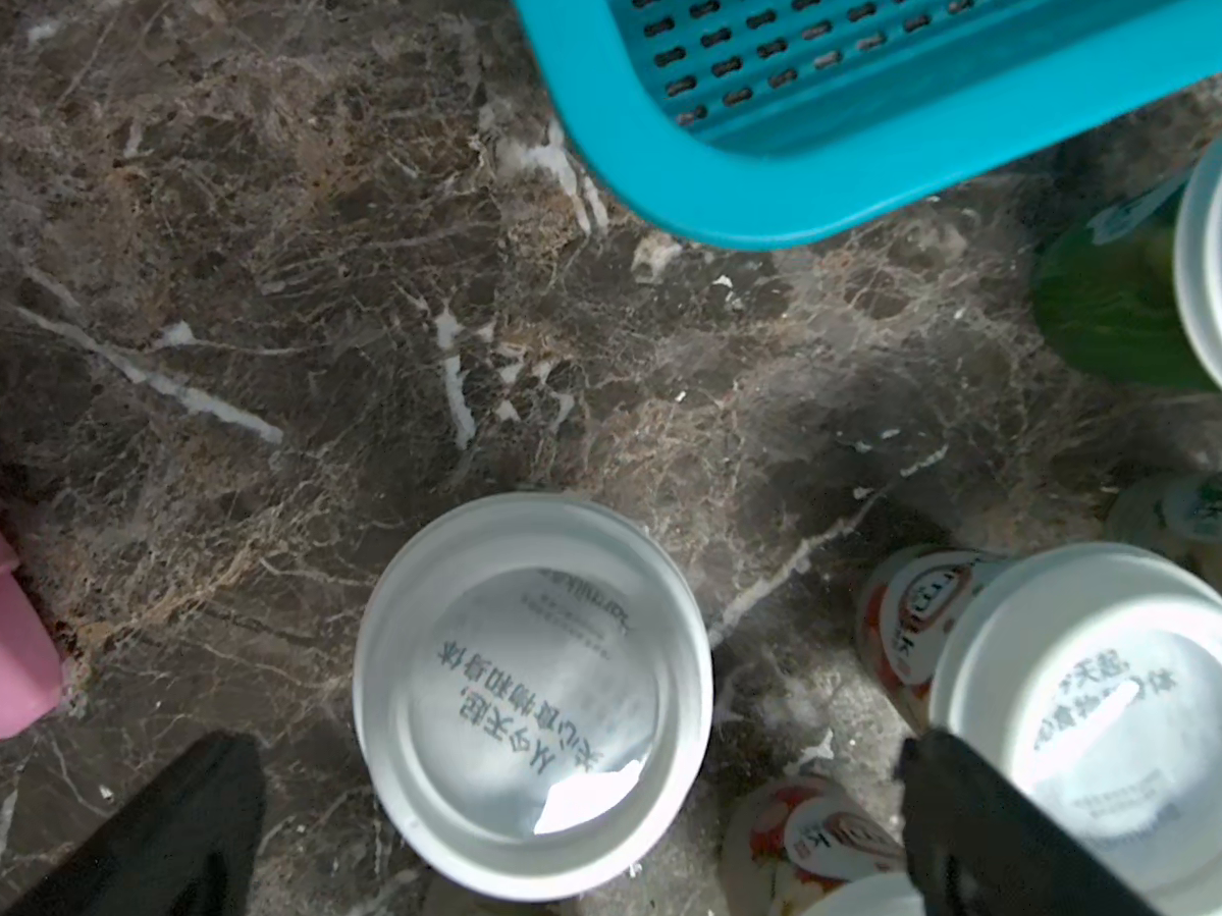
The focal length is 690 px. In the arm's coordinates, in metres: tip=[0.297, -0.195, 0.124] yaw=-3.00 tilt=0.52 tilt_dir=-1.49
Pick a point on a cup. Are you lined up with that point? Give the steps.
Cup: at (531, 664)
Going straight down, the gripper lands at: (571, 656)
Error right in the picture ≈ -0.007 m
Error up in the picture ≈ -0.001 m
Picture right, in the arm's axes = (cos(yaw), sin(yaw)) = (cos(-3.00), sin(-3.00)) = (-0.990, -0.141)
Picture up, in the arm's axes = (-sin(yaw), cos(yaw)) = (0.141, -0.990)
Move = error right × picture right + error up × picture up = -0.007 × (-0.990, -0.141) + (-0.001) × (0.141, -0.990) = (0.007, 0.002) m
New position = tip + move = (0.297, -0.195) + (0.007, 0.002) = (0.304, -0.193) m
Length of the move = √(0.007² + 0.002²) = 0.007 m
Lined up (within 0.02 m)? 0.007 < 0.02, so yes
